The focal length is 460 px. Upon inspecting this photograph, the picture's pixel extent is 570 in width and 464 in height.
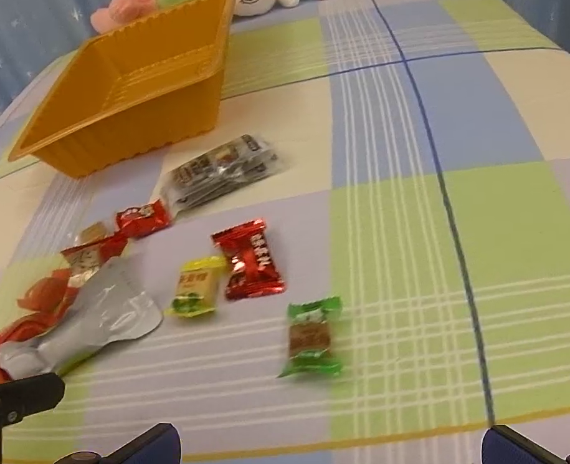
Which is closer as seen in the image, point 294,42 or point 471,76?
point 471,76

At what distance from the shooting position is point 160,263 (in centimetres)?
30.9

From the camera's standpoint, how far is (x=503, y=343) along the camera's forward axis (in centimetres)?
20.0

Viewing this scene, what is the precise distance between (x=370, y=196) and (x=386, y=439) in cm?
16.0

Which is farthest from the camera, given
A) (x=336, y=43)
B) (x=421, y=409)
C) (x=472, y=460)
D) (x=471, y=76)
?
(x=336, y=43)

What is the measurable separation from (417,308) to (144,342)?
0.158 m

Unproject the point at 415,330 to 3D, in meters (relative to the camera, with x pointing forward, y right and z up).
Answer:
(0.220, 0.065, -0.048)

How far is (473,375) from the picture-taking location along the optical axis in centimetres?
19.4

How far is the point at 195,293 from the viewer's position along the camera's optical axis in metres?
0.263

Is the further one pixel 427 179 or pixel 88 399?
pixel 427 179

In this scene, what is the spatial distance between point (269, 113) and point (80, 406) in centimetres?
28.1

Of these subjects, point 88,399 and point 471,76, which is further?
point 471,76

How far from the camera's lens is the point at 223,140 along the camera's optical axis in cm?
39.4

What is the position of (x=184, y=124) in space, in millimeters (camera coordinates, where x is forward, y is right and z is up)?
(394, -88, 95)

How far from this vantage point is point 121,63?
56.8 centimetres

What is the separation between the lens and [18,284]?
0.348m

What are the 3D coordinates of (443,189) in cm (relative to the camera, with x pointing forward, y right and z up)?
(28.4, 9.9, 2.9)

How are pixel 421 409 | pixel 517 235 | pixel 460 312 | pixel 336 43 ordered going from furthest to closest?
pixel 336 43 > pixel 517 235 > pixel 460 312 > pixel 421 409

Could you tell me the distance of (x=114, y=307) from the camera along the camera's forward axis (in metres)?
0.267

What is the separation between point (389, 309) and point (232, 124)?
0.804ft

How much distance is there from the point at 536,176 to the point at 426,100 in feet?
0.408

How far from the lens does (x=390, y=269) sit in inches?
9.88

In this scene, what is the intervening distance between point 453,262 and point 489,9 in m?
0.404
